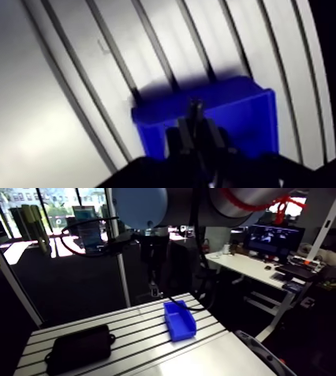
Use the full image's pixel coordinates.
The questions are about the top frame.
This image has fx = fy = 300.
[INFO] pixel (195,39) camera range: 38.6 cm
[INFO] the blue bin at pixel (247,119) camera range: 41.5 cm
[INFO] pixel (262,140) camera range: 39.0 cm
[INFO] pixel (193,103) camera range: 18.7 cm
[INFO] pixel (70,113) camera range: 37.9 cm
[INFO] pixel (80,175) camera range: 40.8 cm
